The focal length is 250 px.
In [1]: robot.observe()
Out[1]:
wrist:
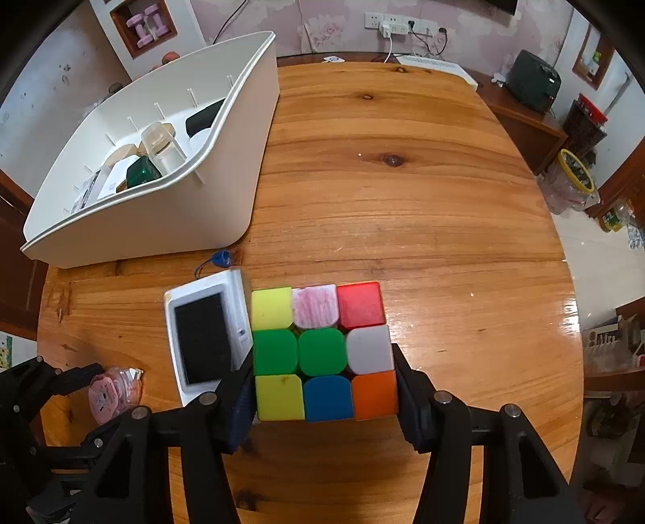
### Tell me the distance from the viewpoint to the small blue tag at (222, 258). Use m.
0.157 meters

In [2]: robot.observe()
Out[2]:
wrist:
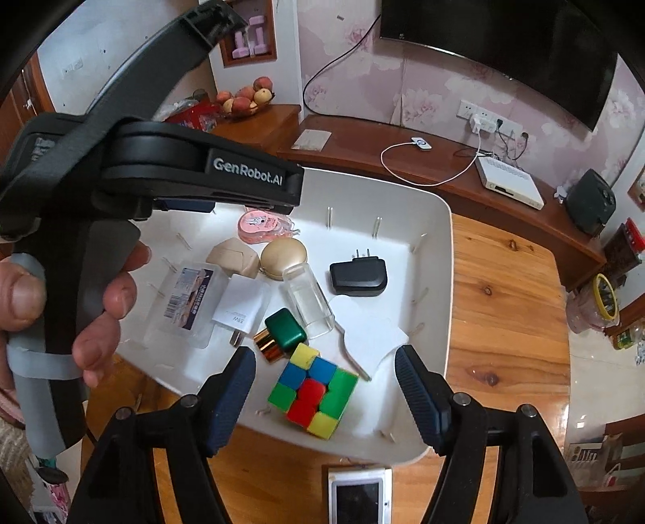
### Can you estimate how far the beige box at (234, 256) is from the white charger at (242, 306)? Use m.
0.064 meters

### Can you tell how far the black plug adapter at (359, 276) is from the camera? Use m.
0.250 meters

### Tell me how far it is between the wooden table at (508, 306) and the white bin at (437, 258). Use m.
0.145 meters

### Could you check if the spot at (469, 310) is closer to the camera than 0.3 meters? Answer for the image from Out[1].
yes

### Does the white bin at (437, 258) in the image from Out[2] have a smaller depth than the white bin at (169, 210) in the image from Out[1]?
no

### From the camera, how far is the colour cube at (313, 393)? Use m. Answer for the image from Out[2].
0.164 meters

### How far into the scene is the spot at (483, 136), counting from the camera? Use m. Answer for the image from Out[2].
0.840 meters

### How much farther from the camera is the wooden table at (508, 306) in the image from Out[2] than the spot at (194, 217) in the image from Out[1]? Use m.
0.139 meters

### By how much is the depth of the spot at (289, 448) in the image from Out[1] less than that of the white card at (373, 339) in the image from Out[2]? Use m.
0.095 meters

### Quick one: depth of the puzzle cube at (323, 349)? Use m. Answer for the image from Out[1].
0.090 meters

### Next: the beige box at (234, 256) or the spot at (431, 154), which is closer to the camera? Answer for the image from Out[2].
the beige box at (234, 256)

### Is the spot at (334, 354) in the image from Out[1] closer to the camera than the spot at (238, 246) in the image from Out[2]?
yes

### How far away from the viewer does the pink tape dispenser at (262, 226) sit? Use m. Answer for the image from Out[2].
0.289 meters

